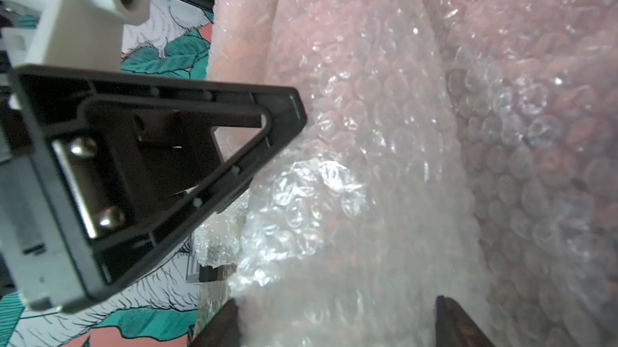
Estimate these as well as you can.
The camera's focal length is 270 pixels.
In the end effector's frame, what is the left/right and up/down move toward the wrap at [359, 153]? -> right 0.6 centimetres, up 4.4 centimetres
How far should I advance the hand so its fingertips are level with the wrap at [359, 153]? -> 2.2 centimetres
